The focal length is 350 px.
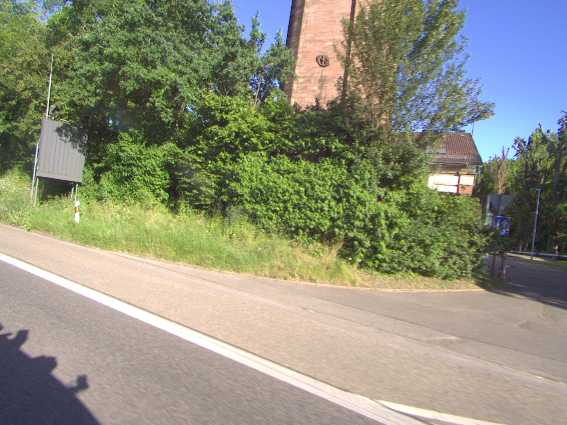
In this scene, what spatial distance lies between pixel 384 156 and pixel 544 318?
5.52 metres

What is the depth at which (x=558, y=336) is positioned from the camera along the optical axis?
663 centimetres

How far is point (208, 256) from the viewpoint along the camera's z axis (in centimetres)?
952

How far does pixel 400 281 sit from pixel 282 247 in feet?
10.8

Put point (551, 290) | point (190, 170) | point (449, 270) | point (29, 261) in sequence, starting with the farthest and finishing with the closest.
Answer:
point (190, 170) → point (551, 290) → point (449, 270) → point (29, 261)

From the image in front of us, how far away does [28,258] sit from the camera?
26.4 ft

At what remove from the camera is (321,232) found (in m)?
10.5

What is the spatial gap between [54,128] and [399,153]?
16555 mm

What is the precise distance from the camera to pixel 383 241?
955 centimetres

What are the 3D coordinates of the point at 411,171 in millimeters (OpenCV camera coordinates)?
(3505, -1066, 9656)

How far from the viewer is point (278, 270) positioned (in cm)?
915

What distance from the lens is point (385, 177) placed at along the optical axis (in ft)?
32.5

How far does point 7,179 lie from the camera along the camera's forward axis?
26.2 m

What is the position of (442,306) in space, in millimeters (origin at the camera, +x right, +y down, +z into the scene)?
(3626, 2071, 8037)

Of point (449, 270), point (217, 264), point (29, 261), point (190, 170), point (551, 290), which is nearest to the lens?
point (29, 261)

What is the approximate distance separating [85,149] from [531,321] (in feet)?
65.8

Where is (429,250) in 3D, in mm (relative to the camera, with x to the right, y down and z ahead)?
(3905, 971, 9445)

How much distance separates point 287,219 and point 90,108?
44.8ft

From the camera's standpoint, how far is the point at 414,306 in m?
7.75

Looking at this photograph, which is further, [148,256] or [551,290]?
[551,290]

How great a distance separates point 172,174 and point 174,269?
791cm

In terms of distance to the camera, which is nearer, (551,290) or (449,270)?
(449,270)

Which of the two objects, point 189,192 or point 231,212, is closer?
point 231,212
